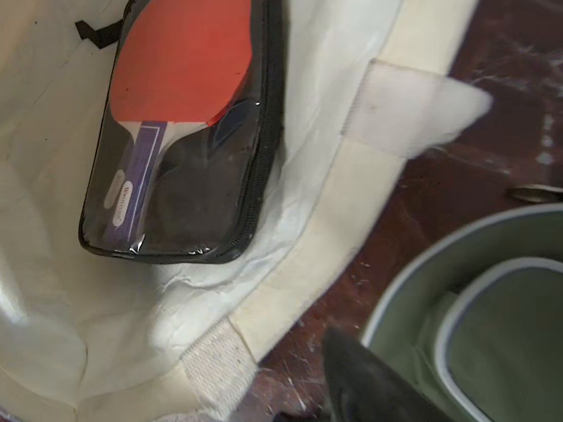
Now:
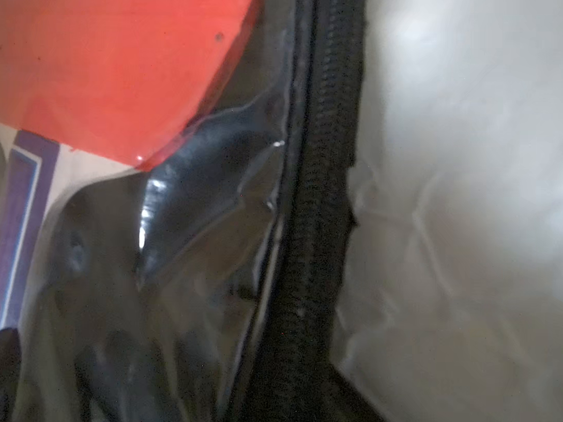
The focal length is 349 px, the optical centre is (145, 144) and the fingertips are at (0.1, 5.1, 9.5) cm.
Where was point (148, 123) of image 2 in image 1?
[211, 107]
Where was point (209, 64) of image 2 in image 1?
[234, 83]
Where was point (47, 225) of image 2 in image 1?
[162, 152]
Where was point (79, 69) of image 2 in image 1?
[176, 91]
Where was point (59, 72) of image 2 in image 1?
[165, 94]
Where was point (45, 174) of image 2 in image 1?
[161, 133]
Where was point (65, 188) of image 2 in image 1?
[172, 137]
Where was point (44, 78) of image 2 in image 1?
[157, 98]
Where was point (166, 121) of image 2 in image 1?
[219, 105]
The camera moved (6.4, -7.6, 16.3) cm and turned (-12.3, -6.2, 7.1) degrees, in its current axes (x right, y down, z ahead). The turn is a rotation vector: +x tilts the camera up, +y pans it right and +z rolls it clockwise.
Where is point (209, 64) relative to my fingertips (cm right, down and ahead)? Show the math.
Same point in image 1: (234, 83)
Lens distortion: small, but non-square pixels can throw off triangulation
Depth ≈ 8.1 cm
Right of the camera = (x − centre x) × depth / focal length = (209 − 145) × 8.1 / 349 = 1.5 cm
Down from the camera = (y − centre y) × depth / focal length = (64 − 144) × 8.1 / 349 = -1.9 cm
Offset = (right, down, depth) − fingertips = (1.5, -1.9, 8.1) − (0.1, 5.1, 9.5) = (1.4, -7.0, -1.4) cm
Is that point where the fingertips would close? no
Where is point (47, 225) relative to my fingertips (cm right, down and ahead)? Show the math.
Same point in image 1: (162, 152)
Lens distortion: small
Corrected for the turn = (162, 152) rotated by (12.3, 6.2, -7.1) degrees = (197, 71)
Parallax in y = 71 − 225 = -154 px
Pixels from centre = 71 − 144 = -73 px
Depth = (focal length × move down − pixels from centre × move ahead) / parallax = (349 × (-7.6) − (-73) × 16.3) / (-154) = (-2652.4 − (-1189.9)) / (-154) = -1462.5 / (-154) = 9.5 cm
Right of the camera = (x − centre x) × depth / focal length = (47 − 145) × 9.5 / 349 = -2.7 cm
Down from the camera = (y − centre y) × depth / focal length = (225 − 144) × 9.5 / 349 = 2.2 cm
Offset = (right, down, depth) − fingertips = (-2.7, 2.2, 9.5) − (0.1, 5.1, 9.5) = (-2.8, -2.9, 0.0) cm
Is that point where the fingertips would close? no
